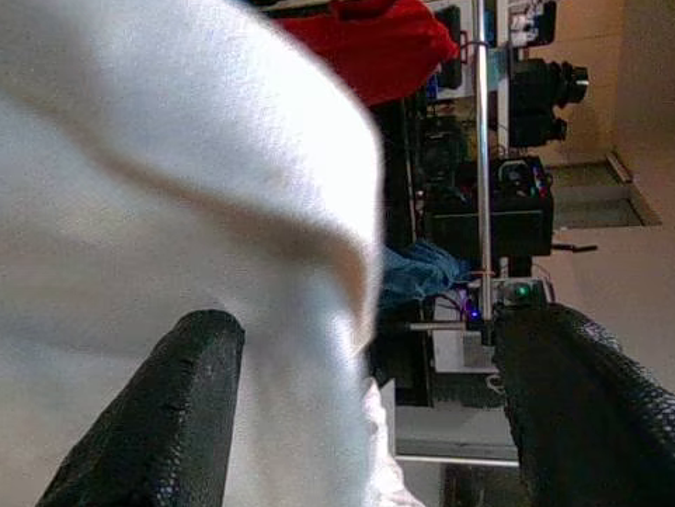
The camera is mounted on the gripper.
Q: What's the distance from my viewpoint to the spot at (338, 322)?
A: ~10.3 centimetres.
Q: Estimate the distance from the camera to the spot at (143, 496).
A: ~5.8 centimetres.
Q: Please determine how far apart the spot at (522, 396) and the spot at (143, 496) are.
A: ~6.0 centimetres.
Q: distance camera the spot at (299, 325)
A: ~10.3 centimetres.
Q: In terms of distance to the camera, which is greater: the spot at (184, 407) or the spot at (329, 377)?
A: The spot at (329, 377).
